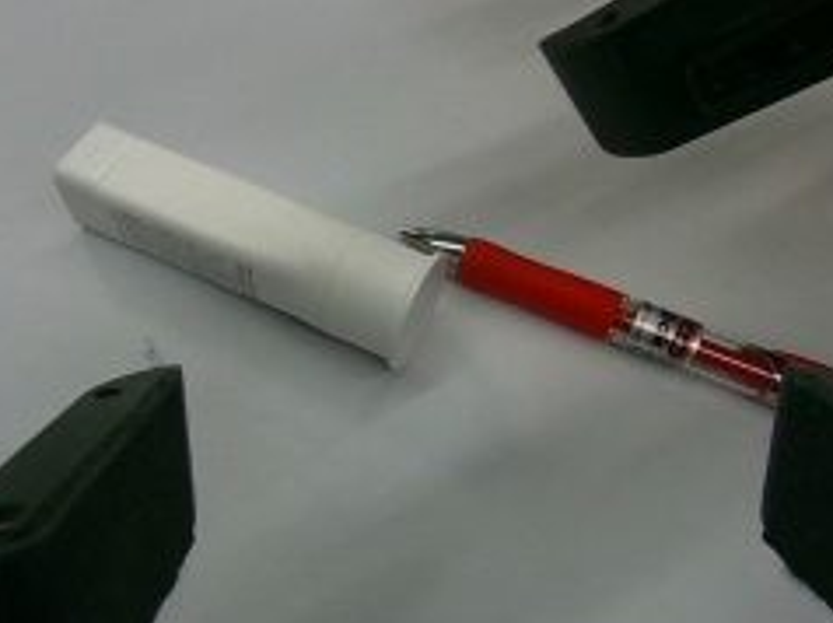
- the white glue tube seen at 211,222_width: 24mm
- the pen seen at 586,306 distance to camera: 178mm
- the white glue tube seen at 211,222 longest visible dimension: 91mm
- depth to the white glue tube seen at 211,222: 166mm
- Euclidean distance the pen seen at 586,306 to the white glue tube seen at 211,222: 87mm
